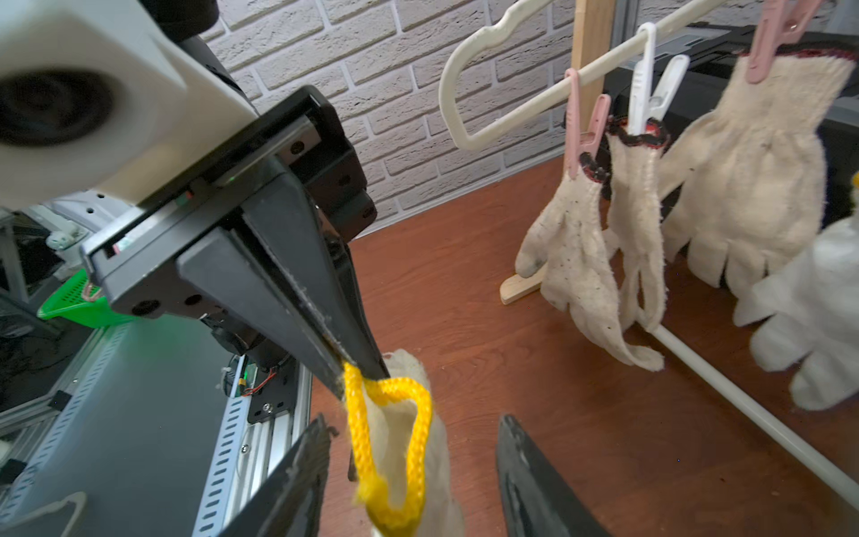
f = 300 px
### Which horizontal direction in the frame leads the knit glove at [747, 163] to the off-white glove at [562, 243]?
left

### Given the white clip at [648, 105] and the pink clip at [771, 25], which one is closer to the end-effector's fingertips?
the white clip

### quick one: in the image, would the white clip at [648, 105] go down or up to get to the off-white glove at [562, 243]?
down

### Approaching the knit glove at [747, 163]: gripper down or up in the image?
up

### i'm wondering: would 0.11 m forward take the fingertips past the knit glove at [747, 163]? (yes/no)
no

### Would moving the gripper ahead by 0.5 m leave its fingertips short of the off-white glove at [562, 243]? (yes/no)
no

